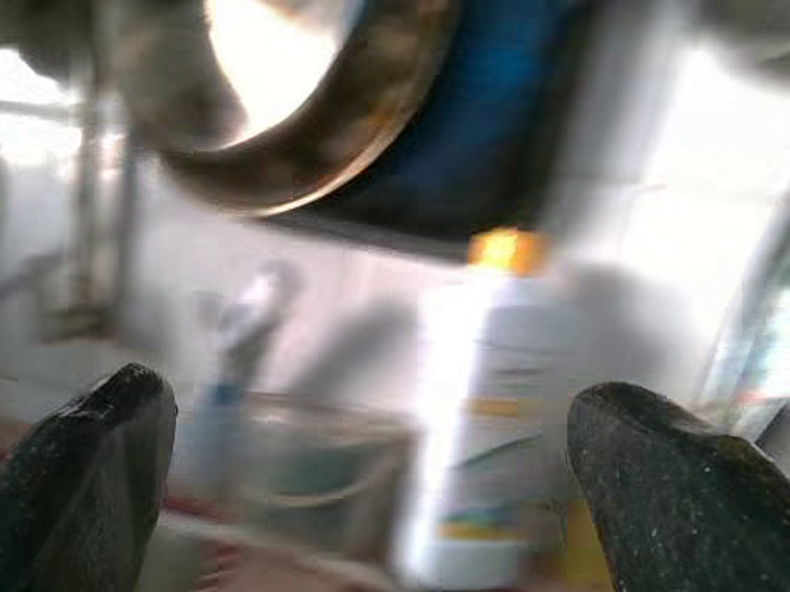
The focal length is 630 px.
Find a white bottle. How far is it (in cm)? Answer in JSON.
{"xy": [493, 338], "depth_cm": 36.2}
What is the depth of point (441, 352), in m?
0.40
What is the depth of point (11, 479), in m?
0.07
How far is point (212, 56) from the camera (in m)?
0.40
